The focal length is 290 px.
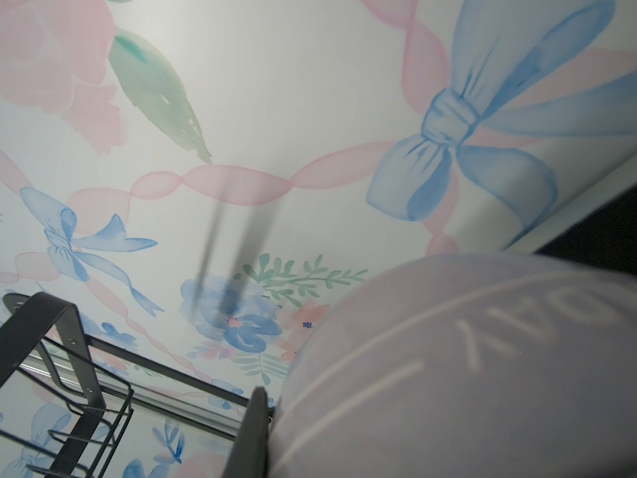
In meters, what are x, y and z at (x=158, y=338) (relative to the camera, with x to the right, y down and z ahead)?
(-0.248, 0.143, 0.417)

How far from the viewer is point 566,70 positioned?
160 millimetres

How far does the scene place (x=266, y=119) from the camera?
0.632 feet

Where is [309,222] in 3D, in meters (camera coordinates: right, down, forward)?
(-0.009, -0.013, 0.242)

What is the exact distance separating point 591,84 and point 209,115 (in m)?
0.215

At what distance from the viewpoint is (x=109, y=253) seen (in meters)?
0.307

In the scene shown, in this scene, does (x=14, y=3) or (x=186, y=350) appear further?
(x=186, y=350)

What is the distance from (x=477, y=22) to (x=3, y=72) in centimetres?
31.8

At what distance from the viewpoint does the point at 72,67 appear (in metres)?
0.185

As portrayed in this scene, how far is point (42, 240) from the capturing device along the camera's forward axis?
31.0 centimetres

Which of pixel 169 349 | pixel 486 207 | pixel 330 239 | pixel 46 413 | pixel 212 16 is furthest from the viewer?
pixel 46 413

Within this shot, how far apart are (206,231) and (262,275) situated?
69mm

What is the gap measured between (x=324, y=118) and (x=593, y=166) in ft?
0.515

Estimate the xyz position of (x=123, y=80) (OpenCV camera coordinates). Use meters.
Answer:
(-0.137, -0.103, 0.187)

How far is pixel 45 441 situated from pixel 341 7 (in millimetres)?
761

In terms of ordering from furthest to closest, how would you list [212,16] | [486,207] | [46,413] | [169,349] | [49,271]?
[46,413] > [169,349] > [49,271] > [486,207] > [212,16]

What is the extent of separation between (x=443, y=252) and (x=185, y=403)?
0.597 meters

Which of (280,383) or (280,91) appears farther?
(280,383)

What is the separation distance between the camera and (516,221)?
215 mm

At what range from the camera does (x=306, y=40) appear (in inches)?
6.40

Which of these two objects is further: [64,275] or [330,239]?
[64,275]

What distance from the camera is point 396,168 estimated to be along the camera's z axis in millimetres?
203

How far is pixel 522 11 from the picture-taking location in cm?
14.8
